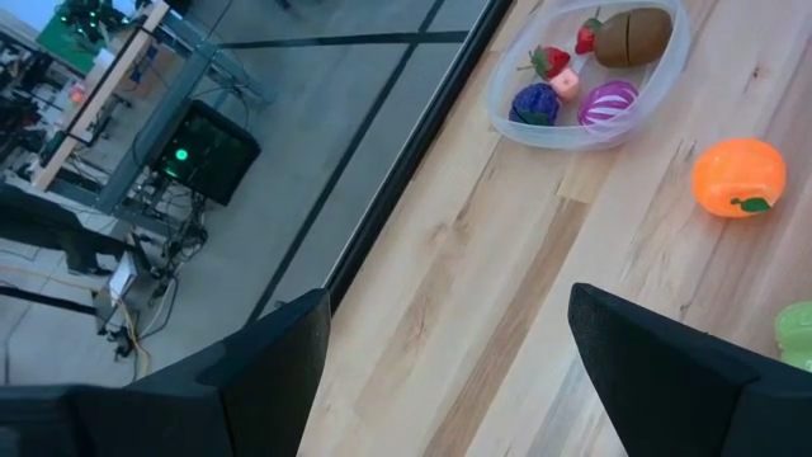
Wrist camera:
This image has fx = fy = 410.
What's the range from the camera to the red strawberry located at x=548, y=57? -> 43.7 cm
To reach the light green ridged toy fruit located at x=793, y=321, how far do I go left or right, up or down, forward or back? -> right: 21.7 cm, down: 7.6 cm, forward: 11.3 cm
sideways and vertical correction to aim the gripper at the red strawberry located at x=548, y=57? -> right: 13.7 cm, up: 8.2 cm
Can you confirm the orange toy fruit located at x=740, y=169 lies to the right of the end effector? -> yes
